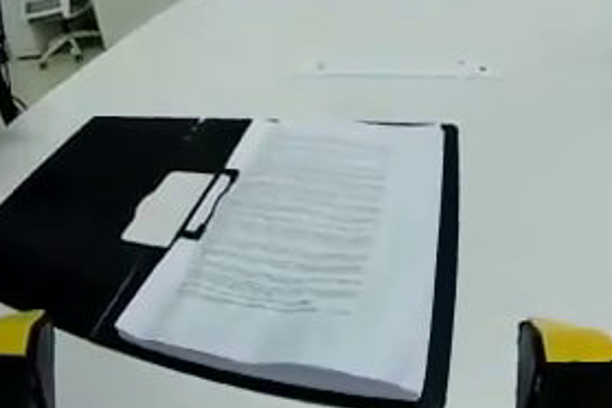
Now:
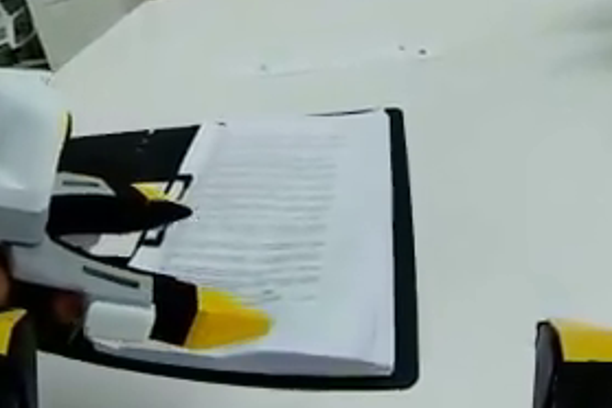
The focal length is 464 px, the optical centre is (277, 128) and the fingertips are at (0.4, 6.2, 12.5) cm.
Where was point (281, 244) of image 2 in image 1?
[323, 254]
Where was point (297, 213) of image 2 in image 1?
[341, 223]
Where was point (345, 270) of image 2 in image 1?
[385, 288]
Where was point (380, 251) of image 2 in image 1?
[422, 271]
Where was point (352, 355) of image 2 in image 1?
[382, 376]
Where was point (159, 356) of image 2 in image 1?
[188, 354]
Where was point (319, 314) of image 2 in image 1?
[354, 331]
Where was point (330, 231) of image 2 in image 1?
[373, 245]
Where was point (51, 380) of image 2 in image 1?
[74, 369]
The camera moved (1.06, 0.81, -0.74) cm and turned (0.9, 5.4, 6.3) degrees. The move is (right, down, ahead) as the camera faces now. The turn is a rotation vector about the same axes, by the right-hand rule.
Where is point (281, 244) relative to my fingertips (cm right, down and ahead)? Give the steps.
Same point in image 1: (323, 254)
Lens distortion: too large to triangulate
Depth ≈ 35.0 cm
Right of the camera ≈ 0.4 cm
Down from the camera ≈ 8.9 cm
From the fingertips = (right, down, depth) - fingertips = (0.4, 8.9, 35.0) - (0.4, 6.2, 12.5) = (0.0, 2.7, 22.5) cm
Between the fingers? no
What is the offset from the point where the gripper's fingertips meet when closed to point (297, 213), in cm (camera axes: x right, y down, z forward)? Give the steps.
Same point in image 1: (341, 223)
Lens distortion: too large to triangulate
Depth ≈ 37.7 cm
Right of the camera = (x - centre x) × depth / focal length = (297 - 277) × 37.7 / 464 = 1.6 cm
Down from the camera = (y - centre y) × depth / focal length = (213 - 128) × 37.7 / 464 = 6.9 cm
From the fingertips = (right, down, depth) - fingertips = (1.6, 6.9, 37.7) - (0.4, 6.2, 12.5) = (1.2, 0.7, 25.2) cm
Between the fingers? no
